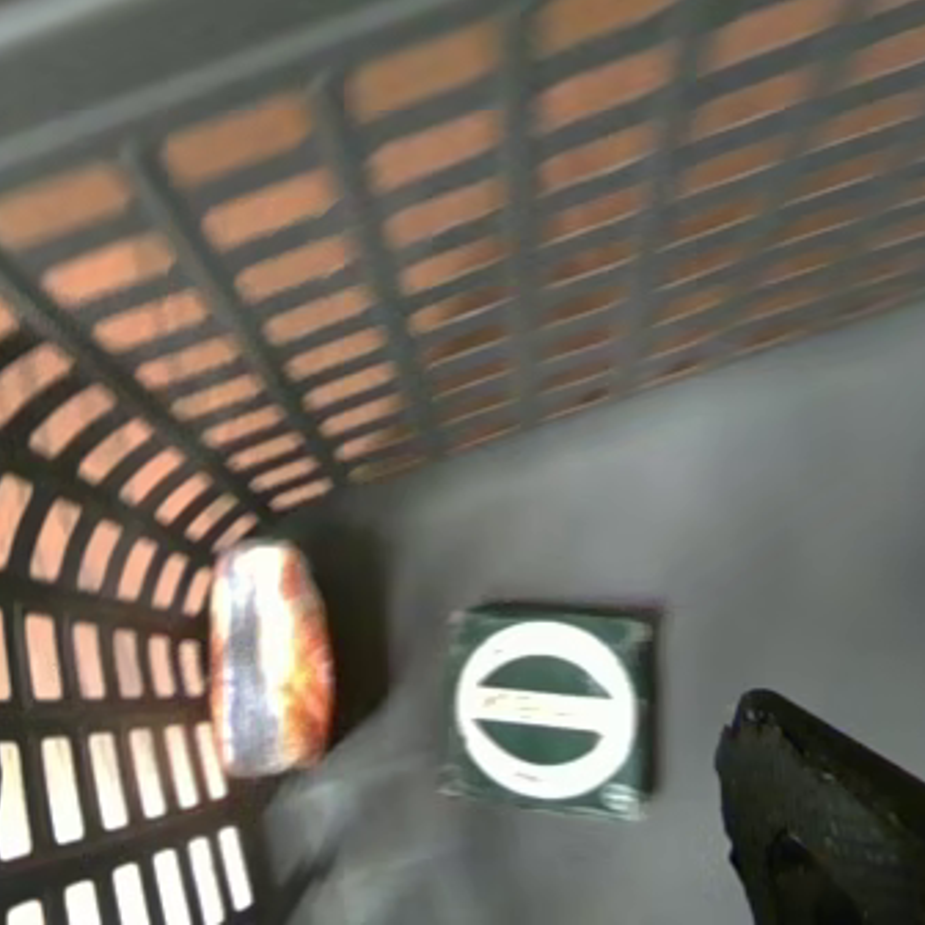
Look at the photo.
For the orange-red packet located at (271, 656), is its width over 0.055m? no
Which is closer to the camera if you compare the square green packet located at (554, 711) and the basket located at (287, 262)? I'd say the basket.
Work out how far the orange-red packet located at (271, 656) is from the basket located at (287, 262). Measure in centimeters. They're about 14.4cm apart.
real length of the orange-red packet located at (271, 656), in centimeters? Looks like 7.5cm.
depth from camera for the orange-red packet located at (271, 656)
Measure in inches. It's 11.6in away.
